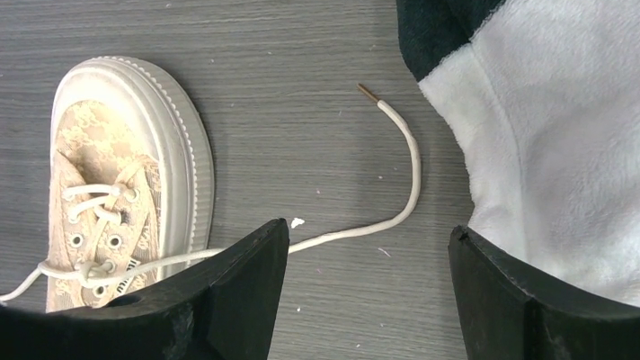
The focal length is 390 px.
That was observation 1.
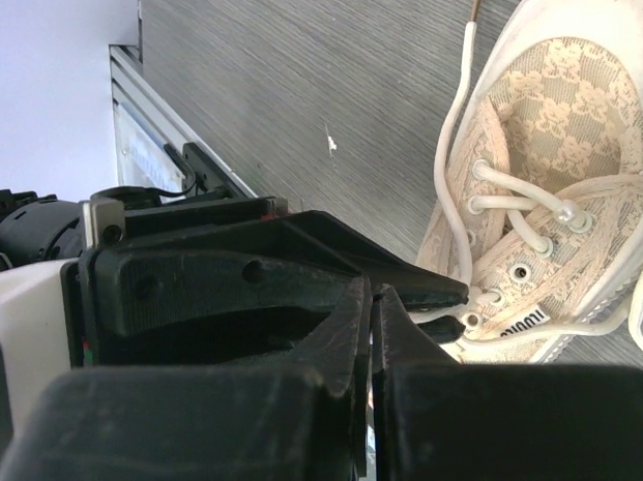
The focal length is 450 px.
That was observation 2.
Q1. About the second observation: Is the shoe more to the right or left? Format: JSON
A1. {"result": "right"}

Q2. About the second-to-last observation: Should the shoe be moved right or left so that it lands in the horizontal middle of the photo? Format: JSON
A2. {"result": "right"}

